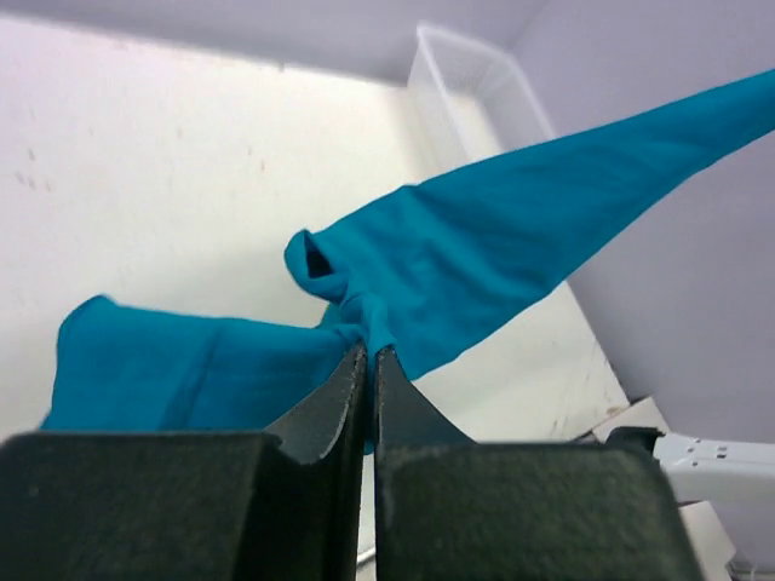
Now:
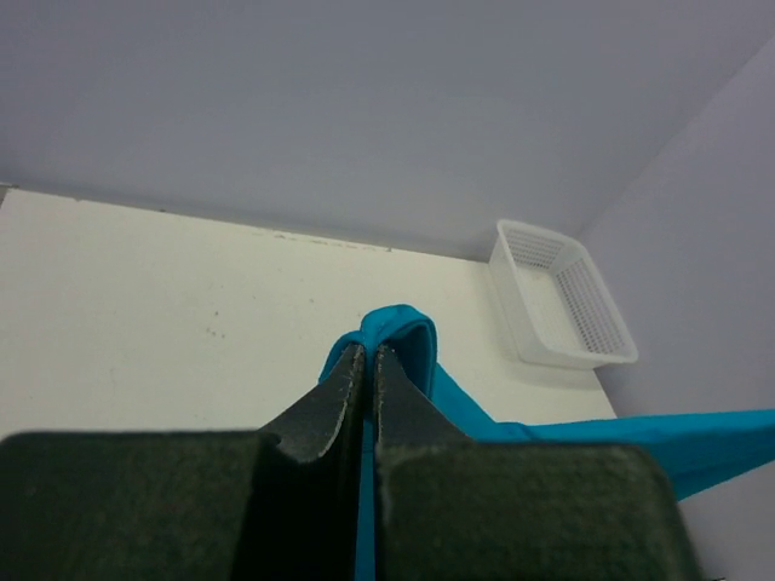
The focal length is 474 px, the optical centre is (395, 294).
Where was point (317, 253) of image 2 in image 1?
[180, 70]
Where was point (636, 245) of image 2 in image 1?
[578, 55]
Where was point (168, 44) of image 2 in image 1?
out of view
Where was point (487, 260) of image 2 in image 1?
[405, 80]
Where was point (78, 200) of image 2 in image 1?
out of view
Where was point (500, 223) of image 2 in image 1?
[421, 32]
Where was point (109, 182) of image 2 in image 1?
out of view
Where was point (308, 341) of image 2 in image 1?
[182, 190]
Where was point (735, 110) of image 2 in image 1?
out of view
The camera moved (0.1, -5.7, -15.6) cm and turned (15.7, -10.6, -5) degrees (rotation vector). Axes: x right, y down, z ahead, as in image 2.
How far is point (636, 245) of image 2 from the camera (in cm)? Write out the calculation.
Match in image 1: (578, 55)
Lens distortion: small
Corrected for the turn = (578, 55) rotated by (-15.7, 10.6, 5) degrees = (680, 207)
Disparity in x = 680 - 636 = 44 px
Pixels from centre = 680 - 395 = 285 px
Depth = (focal length * move right - pixels from centre * move ahead) / disparity = (474 * 0.1 - 285 * (-15.6)) / 44 = (47.4 - (-4446)) / 44 = 4493.4 / 44 = 102.1 cm
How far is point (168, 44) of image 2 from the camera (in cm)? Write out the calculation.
Match in image 1: out of view, so can't triangulate
Estimated depth ~ 62.0 cm
